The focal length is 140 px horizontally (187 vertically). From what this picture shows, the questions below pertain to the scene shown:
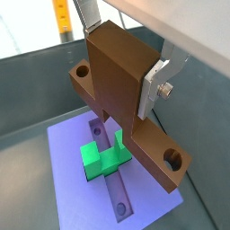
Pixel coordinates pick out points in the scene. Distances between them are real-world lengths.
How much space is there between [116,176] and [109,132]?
0.08 m

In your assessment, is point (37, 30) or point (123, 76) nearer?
point (123, 76)

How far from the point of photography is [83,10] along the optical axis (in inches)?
4.80

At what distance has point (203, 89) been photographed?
0.35 meters

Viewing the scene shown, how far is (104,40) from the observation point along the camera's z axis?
0.401 feet

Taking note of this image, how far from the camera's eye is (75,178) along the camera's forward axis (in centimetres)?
28.8

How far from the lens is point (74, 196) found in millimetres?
272

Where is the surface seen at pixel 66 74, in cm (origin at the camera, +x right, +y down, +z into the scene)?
(-12.5, -8.3, 37.7)

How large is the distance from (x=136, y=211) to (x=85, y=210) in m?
0.10

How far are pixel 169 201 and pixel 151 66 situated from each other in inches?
9.48

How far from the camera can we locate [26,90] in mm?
354

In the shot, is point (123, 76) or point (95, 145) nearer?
point (123, 76)

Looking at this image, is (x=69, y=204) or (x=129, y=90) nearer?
(x=129, y=90)

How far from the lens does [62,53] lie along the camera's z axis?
0.35 m

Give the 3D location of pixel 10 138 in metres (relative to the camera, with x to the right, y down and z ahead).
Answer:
(-0.280, 0.049, 0.381)

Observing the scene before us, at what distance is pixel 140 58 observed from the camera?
11.1 cm

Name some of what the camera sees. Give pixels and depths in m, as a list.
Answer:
- board (72,171): 0.294 m

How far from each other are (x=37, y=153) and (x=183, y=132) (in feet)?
1.27
